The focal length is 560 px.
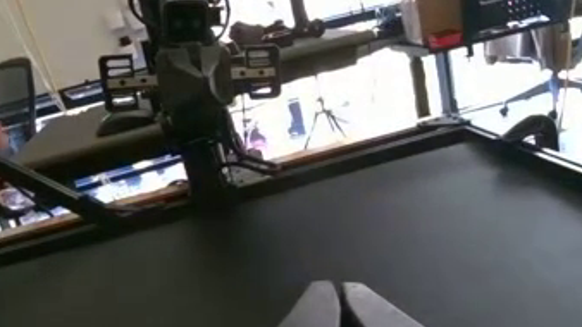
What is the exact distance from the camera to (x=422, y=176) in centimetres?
70.5

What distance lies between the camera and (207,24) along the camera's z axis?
23.72 inches

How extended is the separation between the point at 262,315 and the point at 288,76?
2.538 ft

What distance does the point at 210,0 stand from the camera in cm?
63.9

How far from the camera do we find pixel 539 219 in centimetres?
52.2

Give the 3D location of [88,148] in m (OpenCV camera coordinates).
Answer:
(-0.397, -0.027, 1.107)

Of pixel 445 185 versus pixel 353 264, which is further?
pixel 445 185

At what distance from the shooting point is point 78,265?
678 millimetres

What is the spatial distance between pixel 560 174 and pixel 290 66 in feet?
2.221

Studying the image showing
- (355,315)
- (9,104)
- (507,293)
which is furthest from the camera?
(9,104)

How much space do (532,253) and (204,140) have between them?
43.5 centimetres

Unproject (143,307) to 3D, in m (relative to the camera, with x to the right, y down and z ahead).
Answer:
(-0.141, 0.138, 0.528)

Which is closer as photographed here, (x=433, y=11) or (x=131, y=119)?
(x=131, y=119)

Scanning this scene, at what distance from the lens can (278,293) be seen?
0.499m

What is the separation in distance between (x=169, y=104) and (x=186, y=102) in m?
0.024

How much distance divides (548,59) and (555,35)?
24.5 cm

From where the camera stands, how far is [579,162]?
0.592 m

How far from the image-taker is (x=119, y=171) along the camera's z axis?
3.808 feet

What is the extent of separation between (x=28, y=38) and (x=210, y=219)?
3087 millimetres

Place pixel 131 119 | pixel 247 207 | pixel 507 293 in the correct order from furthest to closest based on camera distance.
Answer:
pixel 131 119 → pixel 247 207 → pixel 507 293

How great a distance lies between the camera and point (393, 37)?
116.14 inches

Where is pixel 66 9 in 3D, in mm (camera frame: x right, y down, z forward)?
(-1327, -903, 3395)

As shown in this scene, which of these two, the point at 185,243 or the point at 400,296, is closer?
the point at 400,296
